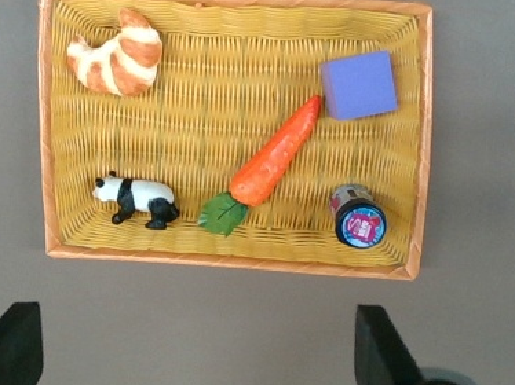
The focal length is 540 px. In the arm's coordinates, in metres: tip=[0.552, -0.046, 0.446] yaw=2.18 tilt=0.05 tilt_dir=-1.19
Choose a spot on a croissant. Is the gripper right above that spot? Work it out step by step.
Croissant: pixel (121, 66)
Going straight down, the gripper lands at: (241, 159)
Gap right in the image ≈ -0.121 m
Gap up in the image ≈ 0.105 m
Image right, in the arm's axes = (cos(yaw), sin(yaw)) = (cos(2.18), sin(2.18)) = (-0.572, 0.820)
Image up, in the arm's axes = (-sin(yaw), cos(yaw)) = (-0.820, -0.572)
Move = gap right × image right + gap up × image up = -0.121 × (-0.572, 0.820) + 0.105 × (-0.820, -0.572) = (-0.017, -0.159) m
Target = tip + move = (0.552, -0.046) + (-0.017, -0.159) = (0.535, -0.205) m
Distance to move = √((-0.017)² + (-0.159)²) = 0.160 m
Lined up (within 0.02 m)? 0.160 ≥ 0.02, so no
